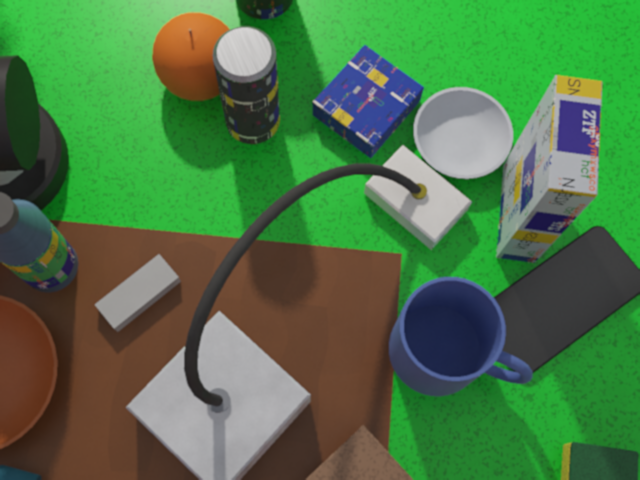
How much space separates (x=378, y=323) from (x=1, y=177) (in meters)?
0.363

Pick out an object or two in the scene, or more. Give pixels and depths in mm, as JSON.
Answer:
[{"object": "box", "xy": [551, 169], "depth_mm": 638}, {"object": "mug", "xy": [451, 339], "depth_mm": 777}]

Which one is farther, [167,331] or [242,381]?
[167,331]

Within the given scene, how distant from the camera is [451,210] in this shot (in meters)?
0.791

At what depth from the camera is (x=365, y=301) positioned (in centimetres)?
79.1

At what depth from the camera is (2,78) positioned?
0.680 metres

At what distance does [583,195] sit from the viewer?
63.6cm

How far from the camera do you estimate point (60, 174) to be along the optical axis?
80.2 centimetres

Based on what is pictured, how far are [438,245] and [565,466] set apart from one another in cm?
22.5

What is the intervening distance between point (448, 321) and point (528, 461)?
0.140 meters

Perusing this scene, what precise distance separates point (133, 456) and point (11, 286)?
194mm

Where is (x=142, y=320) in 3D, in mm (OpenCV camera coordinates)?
(-161, 73, 781)

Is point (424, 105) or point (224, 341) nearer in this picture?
point (224, 341)

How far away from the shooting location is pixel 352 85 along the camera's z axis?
2.703 feet

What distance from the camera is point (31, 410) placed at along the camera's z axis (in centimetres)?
74.1

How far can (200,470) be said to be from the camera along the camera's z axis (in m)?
0.695

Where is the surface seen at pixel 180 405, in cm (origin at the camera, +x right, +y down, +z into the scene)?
(-11.5, 13.7, 71.1)

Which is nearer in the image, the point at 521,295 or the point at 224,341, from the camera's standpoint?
the point at 224,341
